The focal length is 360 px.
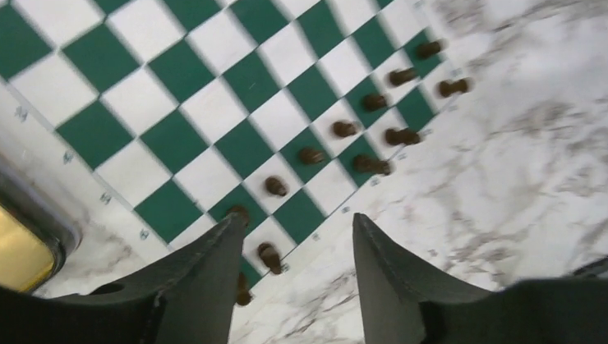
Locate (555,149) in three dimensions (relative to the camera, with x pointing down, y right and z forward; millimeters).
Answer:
(-27, 296, 406)

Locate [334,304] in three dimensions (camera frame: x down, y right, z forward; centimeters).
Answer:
(12.3, 2.9, 32.7)

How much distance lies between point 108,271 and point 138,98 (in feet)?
0.419

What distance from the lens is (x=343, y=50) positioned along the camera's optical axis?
0.997ft

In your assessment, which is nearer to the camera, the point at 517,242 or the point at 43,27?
the point at 43,27

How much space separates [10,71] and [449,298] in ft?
0.935

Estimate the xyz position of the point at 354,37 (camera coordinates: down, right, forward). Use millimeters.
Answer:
(-116, 44, 306)

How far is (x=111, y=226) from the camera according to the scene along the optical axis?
10.16 inches

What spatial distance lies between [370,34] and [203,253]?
27.0 centimetres

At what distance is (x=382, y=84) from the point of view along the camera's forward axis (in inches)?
12.59

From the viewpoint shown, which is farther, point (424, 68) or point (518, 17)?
point (518, 17)

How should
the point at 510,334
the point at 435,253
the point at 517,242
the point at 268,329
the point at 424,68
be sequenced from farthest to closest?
the point at 517,242 > the point at 435,253 > the point at 424,68 > the point at 268,329 > the point at 510,334

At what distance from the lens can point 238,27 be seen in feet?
0.899

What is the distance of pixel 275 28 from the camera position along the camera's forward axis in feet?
0.929

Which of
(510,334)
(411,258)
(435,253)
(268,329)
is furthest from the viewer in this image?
(435,253)

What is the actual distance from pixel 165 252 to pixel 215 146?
89mm

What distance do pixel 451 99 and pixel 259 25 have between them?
198 millimetres

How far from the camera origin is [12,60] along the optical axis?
0.231m

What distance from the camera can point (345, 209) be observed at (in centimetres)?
32.0

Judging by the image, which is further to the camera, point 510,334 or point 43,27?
point 43,27

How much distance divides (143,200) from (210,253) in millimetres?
189

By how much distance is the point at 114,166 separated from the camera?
25.5cm

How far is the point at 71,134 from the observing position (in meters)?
0.245
